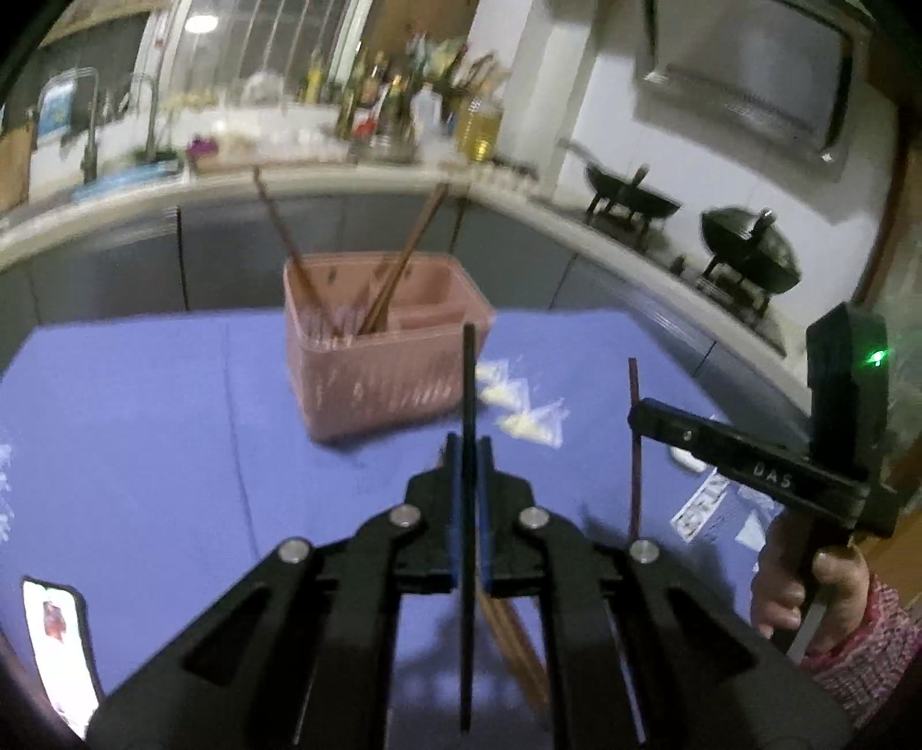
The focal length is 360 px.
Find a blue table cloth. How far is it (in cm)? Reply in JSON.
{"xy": [173, 439], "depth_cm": 21.7}
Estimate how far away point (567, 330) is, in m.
0.56
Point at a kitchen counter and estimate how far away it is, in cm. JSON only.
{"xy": [358, 173], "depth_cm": 68.8}
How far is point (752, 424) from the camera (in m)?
0.54
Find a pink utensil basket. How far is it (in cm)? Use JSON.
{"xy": [375, 358], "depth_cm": 24.5}
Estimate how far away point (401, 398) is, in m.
0.29
